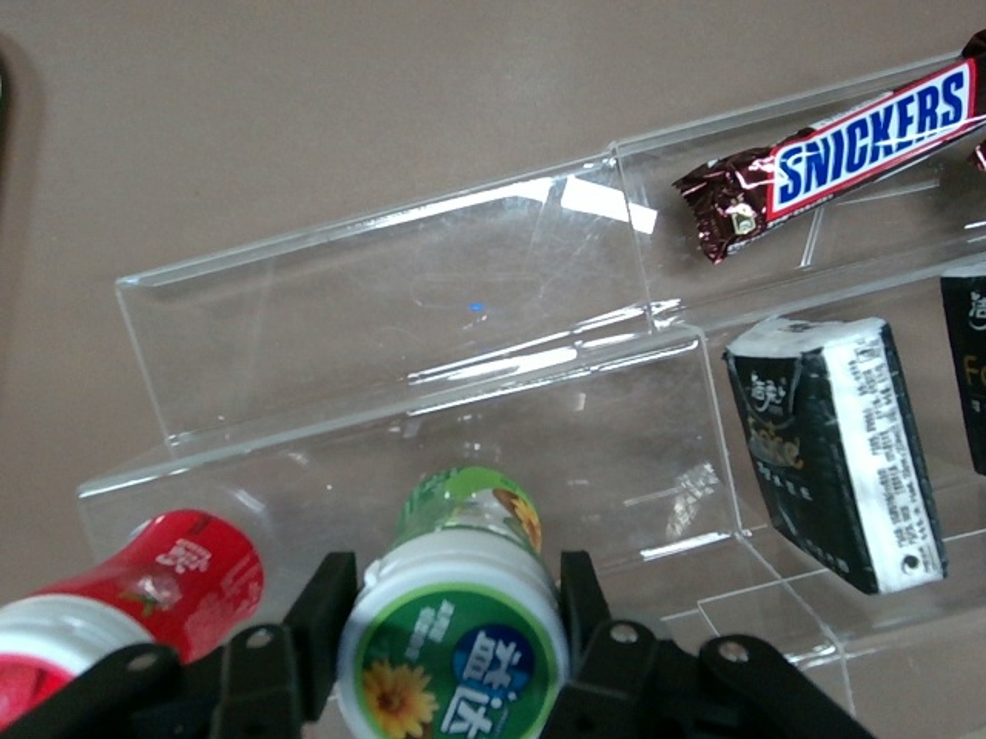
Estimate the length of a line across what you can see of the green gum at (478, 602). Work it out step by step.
Actual size ≈ 4.4 cm
Opposite edges: (355, 602), (558, 602)
Size in the image = 558 - 355 = 203 px
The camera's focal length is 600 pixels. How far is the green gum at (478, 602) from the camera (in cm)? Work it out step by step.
Depth = focal length · actual size / size in the image = 600 · 4.4 / 203 = 13.0 cm
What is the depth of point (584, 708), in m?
0.079
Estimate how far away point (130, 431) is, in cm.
29.8
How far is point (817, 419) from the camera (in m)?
0.159
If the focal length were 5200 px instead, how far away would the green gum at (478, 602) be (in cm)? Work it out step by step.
Depth = focal length · actual size / size in the image = 5200 · 4.4 / 203 = 112.7 cm
